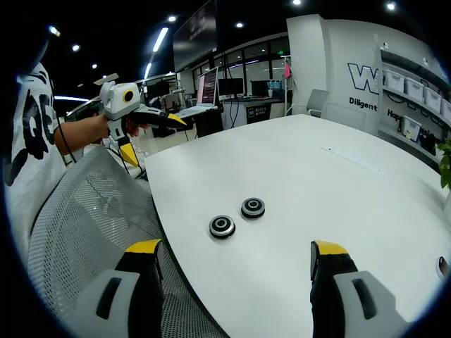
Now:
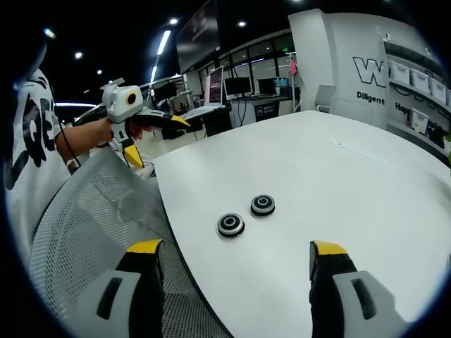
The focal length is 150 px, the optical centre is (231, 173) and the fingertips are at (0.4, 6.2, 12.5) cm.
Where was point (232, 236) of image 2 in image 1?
[223, 237]
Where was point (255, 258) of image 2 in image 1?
[245, 259]
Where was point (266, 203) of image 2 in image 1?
[256, 205]
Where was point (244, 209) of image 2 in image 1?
[235, 211]
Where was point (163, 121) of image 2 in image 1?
[160, 119]
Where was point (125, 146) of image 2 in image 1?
[121, 144]
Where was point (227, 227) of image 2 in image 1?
[218, 228]
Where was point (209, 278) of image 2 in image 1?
[201, 278]
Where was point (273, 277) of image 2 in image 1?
[263, 278]
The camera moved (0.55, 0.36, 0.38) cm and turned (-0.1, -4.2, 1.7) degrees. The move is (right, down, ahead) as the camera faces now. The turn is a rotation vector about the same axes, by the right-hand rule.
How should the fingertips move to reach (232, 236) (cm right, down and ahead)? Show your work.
Match in image 1: (223, 237)
Lens distortion: small
Corrected for the turn = (223, 237) rotated by (0.1, 4.2, -1.7) degrees = (236, 237)
Disparity in x = 236 - 232 = 4 px, too small to triangulate
Depth ≈ 21.7 cm
Right of the camera ≈ 0.1 cm
Down from the camera ≈ 9.8 cm
Offset = (right, down, depth) - fingertips = (0.1, 9.8, 21.7) - (0.4, 6.2, 12.5) = (-0.3, 3.6, 9.2) cm
If I closed now, would that point be between the fingertips? no
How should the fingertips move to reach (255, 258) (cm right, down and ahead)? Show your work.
Match in image 1: (245, 259)
Lens distortion: too large to triangulate
Depth ≈ 18.5 cm
Right of the camera ≈ 3.4 cm
Down from the camera ≈ 12.0 cm
Offset = (right, down, depth) - fingertips = (3.4, 12.0, 18.5) - (0.4, 6.2, 12.5) = (3.0, 5.8, 6.0) cm
If I closed now, would that point be between the fingertips? no
